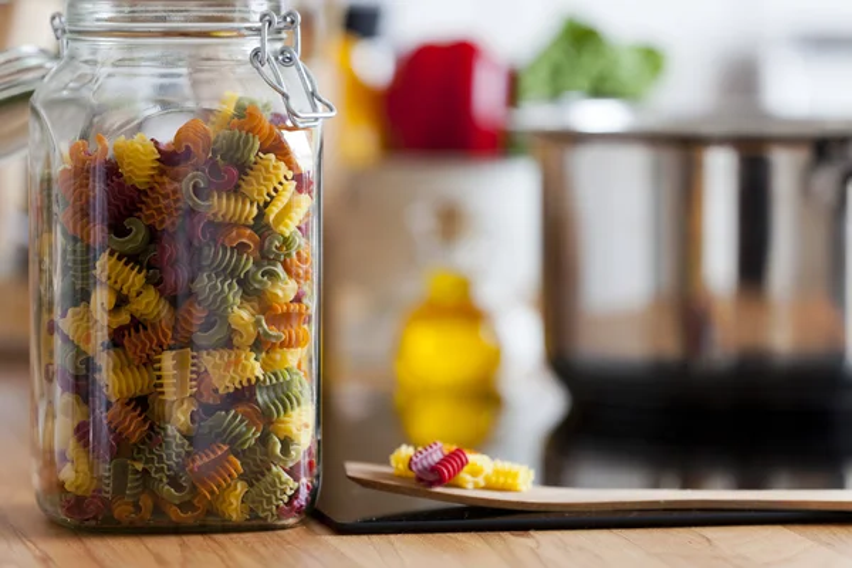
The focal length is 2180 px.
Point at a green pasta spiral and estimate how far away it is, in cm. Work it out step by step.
Location: (229, 429)
Edge pixels: (202, 423), (257, 436)
Size in the image = √((257 − 202)² + (436 − 423)²) = 57 px
True size ≈ 2.5 cm
Distance = focal length × true size ÷ size in the image = 2180 × 2.5 ÷ 57 = 95.6 cm
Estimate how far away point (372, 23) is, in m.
1.54
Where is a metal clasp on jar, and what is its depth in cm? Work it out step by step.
Location: (293, 63)
Edge pixels: (264, 12), (314, 125)
Size in the image = √((314 − 264)² + (125 − 12)²) = 124 px
True size ≈ 5.7 cm
Distance = focal length × true size ÷ size in the image = 2180 × 5.7 ÷ 124 = 100.2 cm
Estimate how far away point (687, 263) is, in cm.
122.4
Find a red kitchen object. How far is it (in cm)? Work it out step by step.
Location: (449, 100)
Edge pixels: (388, 107), (509, 94)
Size in the image = √((509 − 388)² + (107 − 94)²) = 122 px
True size ≈ 8.1 cm
Distance = focal length × true size ÷ size in the image = 2180 × 8.1 ÷ 122 = 144.7 cm
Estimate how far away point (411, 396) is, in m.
1.38
